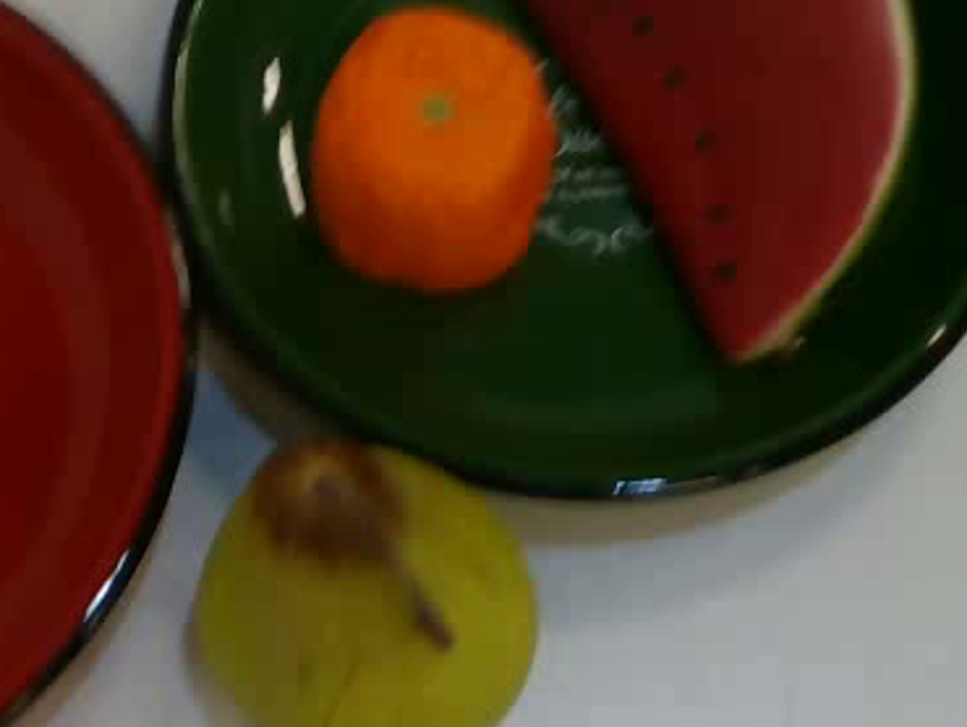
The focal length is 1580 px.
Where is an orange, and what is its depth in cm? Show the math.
Location: (432, 155)
Endpoints: (399, 284), (467, 13)
Span in pixels = sqrt((467 - 399)^2 + (284 - 13)^2) = 279 px
Real span ≈ 7.0 cm
Depth = focal length * real span / span in pixels = 1580 * 7.0 / 279 = 39.6 cm
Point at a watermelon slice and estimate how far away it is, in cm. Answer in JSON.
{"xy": [722, 11], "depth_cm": 40.8}
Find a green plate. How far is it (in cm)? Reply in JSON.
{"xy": [571, 380], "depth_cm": 41.4}
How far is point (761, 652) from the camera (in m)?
0.388
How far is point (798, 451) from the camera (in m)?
0.378
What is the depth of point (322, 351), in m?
0.407
